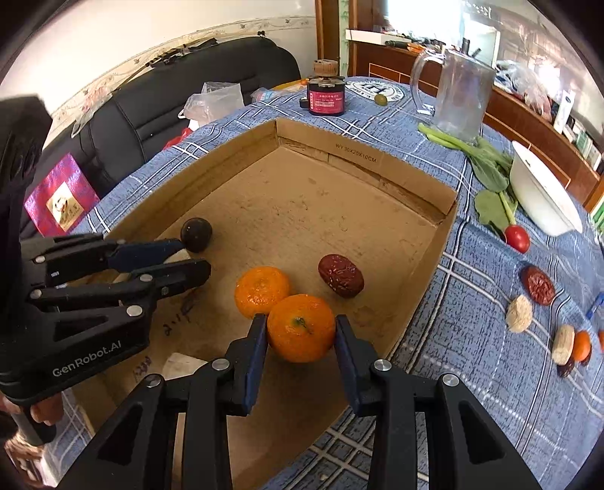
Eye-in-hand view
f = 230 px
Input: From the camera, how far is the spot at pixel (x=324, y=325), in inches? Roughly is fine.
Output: 4in
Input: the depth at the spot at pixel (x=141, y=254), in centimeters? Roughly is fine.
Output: 13cm
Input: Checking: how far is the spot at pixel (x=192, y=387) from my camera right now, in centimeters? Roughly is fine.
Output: 6cm
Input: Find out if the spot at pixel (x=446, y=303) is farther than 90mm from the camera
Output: Yes
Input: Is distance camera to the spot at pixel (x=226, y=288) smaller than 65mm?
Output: No
